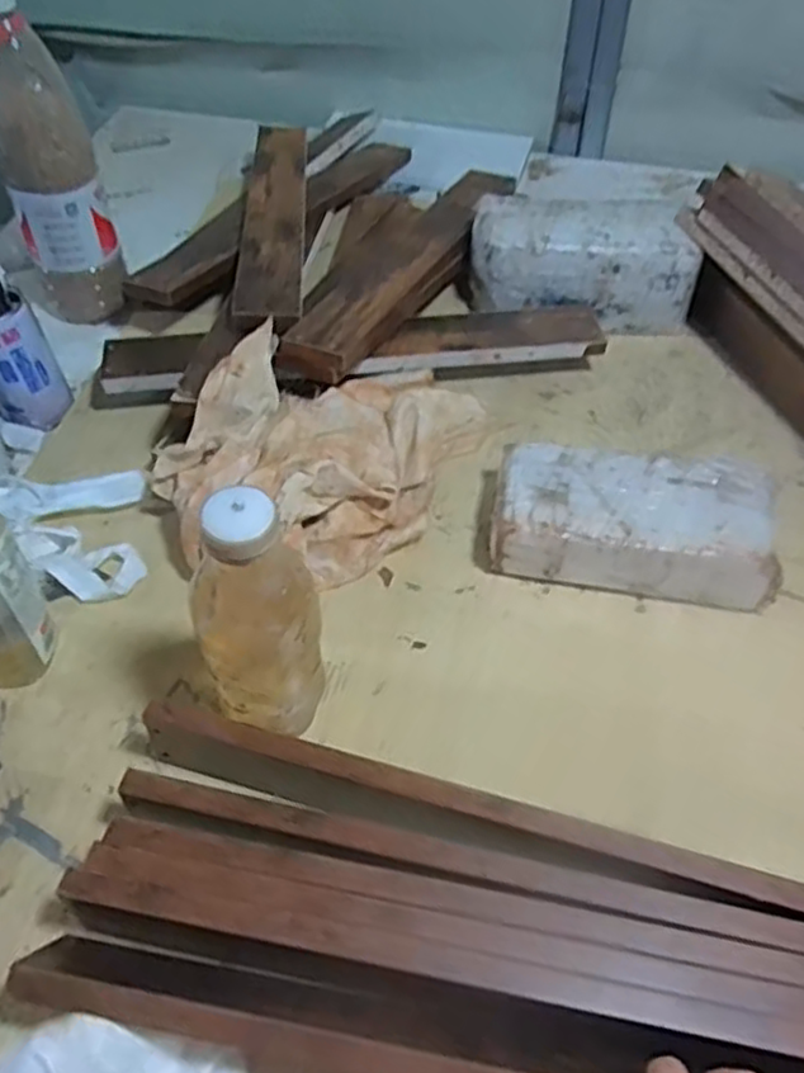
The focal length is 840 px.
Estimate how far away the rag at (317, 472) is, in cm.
68.9
